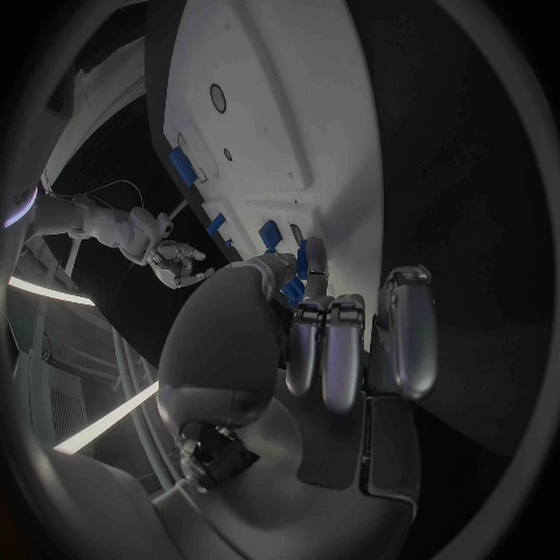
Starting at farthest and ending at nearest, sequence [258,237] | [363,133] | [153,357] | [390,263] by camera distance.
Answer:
1. [153,357]
2. [258,237]
3. [390,263]
4. [363,133]

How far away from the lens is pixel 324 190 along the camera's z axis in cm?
10.6

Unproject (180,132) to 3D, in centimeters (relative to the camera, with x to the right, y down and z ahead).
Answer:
(-13.5, -15.8, 14.8)

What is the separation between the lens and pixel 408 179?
62 mm

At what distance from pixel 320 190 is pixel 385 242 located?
56 millimetres

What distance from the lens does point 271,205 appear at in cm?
15.8

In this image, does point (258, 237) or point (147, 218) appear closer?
point (258, 237)

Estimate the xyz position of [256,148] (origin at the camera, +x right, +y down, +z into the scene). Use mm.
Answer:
(-21, -85, 109)

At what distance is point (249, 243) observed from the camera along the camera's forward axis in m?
0.298

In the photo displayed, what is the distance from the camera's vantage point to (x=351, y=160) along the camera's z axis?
0.077 meters

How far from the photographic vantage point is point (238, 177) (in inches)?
6.23

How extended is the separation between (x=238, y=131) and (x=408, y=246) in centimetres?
14.8

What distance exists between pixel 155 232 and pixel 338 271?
17.91 inches

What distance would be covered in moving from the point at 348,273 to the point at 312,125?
0.366 feet

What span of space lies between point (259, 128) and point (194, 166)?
0.168 m

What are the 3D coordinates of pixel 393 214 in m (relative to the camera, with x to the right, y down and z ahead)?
(0.069, -0.034, 0.081)

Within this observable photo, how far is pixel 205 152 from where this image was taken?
177mm

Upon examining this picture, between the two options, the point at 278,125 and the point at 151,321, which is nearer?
the point at 278,125

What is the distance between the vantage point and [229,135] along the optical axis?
0.388 feet

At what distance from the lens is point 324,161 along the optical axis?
9.0 centimetres

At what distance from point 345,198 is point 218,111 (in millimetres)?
123

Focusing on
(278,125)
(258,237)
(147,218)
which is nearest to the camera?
(278,125)

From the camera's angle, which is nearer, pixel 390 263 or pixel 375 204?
pixel 375 204
